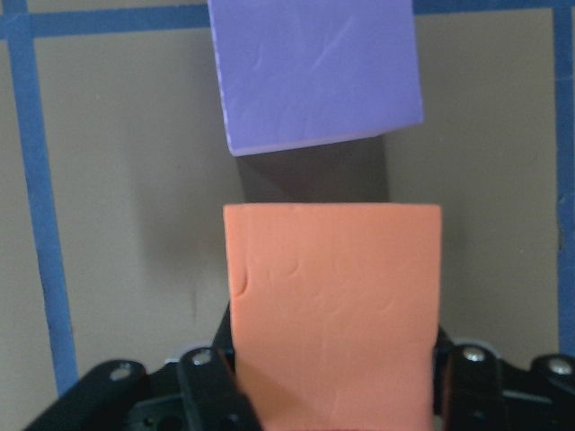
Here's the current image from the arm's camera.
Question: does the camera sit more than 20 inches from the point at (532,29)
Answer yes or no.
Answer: No.

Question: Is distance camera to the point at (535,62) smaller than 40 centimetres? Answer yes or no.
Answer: Yes.

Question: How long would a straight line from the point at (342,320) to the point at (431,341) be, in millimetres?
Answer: Roughly 24 millimetres.

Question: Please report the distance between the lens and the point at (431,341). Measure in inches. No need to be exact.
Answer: Roughly 4 inches.

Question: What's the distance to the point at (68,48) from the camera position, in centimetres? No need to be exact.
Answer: Roughly 18 centimetres.

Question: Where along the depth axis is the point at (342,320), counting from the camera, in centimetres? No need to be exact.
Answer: Roughly 11 centimetres.

